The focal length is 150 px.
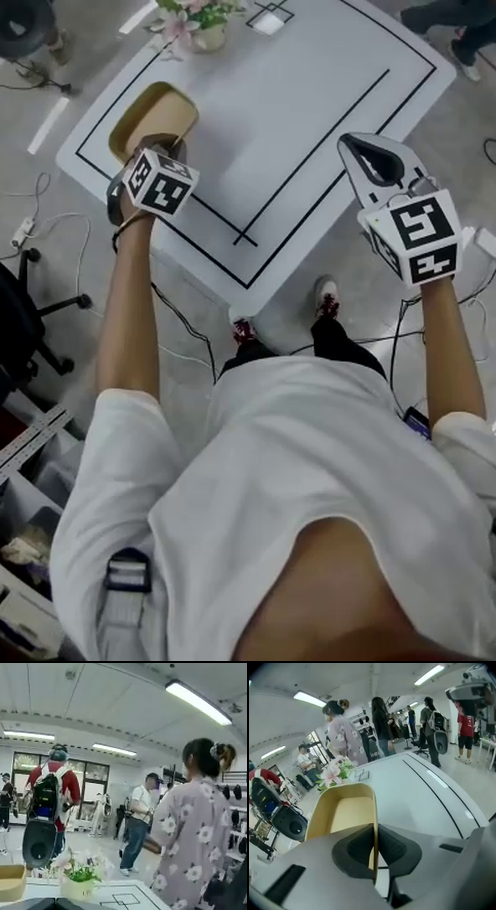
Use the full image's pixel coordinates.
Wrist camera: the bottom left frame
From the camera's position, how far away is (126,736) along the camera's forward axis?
4.176 m

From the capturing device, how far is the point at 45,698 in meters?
2.581

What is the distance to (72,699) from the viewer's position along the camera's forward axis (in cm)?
272.7

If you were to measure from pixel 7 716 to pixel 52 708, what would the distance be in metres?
1.072

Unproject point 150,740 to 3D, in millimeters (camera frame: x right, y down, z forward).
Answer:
(741, -1230, 4513)

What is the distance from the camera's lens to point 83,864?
1.674 feet

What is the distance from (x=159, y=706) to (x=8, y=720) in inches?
120.60

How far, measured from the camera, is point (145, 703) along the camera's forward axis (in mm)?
2887

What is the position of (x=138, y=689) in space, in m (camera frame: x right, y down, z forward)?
(0.316, -1.524, 2.504)

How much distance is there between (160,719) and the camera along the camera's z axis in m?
3.422

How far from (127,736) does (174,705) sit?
5.167 ft

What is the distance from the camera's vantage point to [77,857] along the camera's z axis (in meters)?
0.521

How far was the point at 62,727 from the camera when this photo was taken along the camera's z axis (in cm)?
337.8

